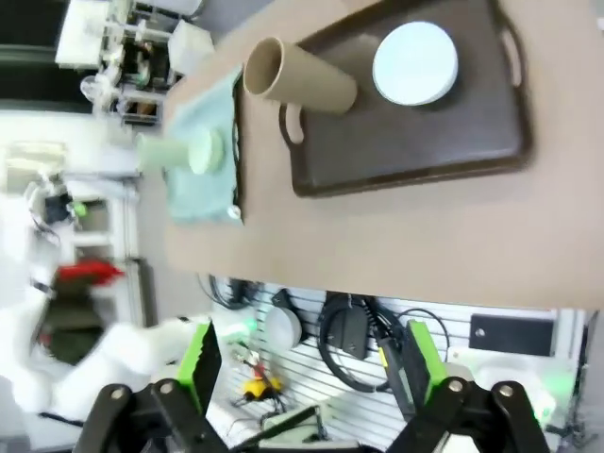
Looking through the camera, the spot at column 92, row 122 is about 355.8 centimeters away.
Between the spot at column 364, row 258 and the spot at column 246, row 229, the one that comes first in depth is the spot at column 364, row 258.
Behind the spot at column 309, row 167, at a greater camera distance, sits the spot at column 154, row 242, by 306.7 centimeters.
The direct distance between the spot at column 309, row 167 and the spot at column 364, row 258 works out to 18.7 centimeters.
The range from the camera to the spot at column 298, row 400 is 87.4 centimeters.
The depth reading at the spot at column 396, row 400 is 59.3 centimeters.
